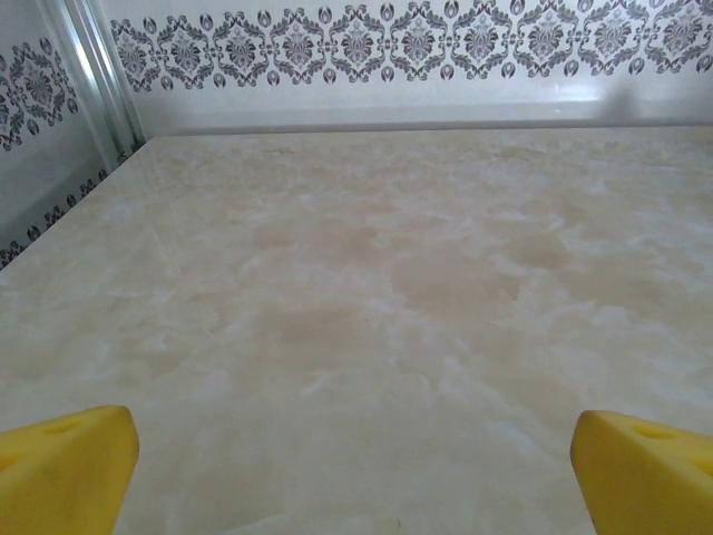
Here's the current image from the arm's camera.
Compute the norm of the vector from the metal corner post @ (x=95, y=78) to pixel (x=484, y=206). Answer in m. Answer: 0.414 m
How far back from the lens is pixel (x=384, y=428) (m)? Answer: 0.183 m
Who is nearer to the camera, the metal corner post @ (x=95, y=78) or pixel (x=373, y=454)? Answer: Pixel (x=373, y=454)
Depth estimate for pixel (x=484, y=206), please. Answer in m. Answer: 0.315 m
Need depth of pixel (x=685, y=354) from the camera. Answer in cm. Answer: 20.2 cm
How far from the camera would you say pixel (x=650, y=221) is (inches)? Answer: 11.3 in
